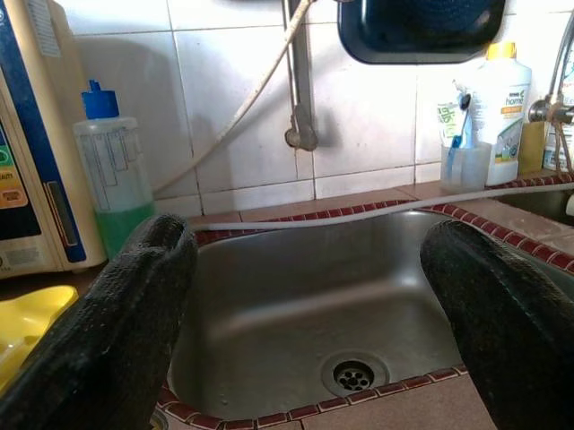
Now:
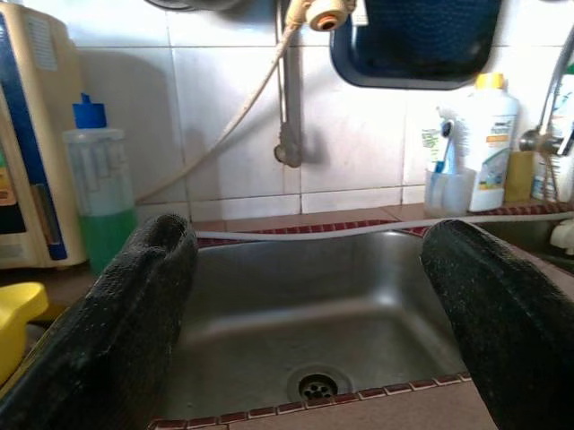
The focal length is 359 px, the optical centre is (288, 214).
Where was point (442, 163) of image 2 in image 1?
[460, 137]
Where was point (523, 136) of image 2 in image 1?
[532, 107]
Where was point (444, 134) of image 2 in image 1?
[462, 107]
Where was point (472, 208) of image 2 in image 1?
[489, 182]
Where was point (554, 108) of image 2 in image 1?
[564, 76]
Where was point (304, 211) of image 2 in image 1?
[318, 197]
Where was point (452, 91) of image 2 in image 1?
[462, 64]
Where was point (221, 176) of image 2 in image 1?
[232, 165]
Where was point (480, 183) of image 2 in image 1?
[496, 156]
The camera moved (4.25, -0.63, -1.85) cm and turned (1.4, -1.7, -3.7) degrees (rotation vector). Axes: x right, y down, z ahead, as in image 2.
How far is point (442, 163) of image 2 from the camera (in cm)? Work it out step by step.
Same point in image 1: (460, 137)
Lens distortion: small
With the camera's turn undone = (460, 137) rotated by (-1.4, 1.7, 3.7) degrees = (477, 157)
Parallax in x = 477 − 442 = 35 px
Pixels from centre = 477 − 288 = 189 px
Depth = (focal length × move right − pixels from centre × move ahead) / parallax = (359 × 4.25 − 189 × (-1.85)) / 35 = (1525.75 − (-349.65)) / 35 = 1875.4 / 35 = 53.6 cm
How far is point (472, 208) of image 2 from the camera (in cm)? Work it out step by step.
Same point in image 1: (489, 182)
Lens distortion: small
With the camera's turn undone = (489, 182) rotated by (-1.4, 1.7, 3.7) degrees = (504, 204)
Parallax in x = 504 − 472 = 32 px
Pixels from centre = 504 − 288 = 216 px
Depth = (focal length × move right − pixels from centre × move ahead) / parallax = (359 × 4.25 − 216 × (-1.85)) / 32 = (1525.75 − (-399.6)) / 32 = 1925.35 / 32 = 60.2 cm
